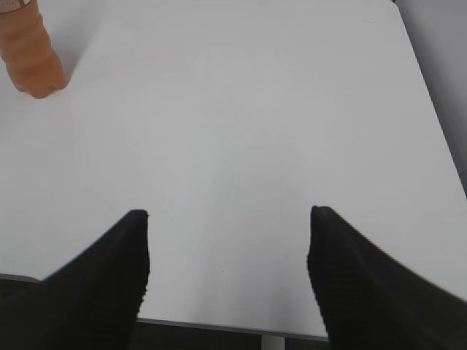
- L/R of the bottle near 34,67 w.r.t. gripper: left
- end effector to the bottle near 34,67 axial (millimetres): 328
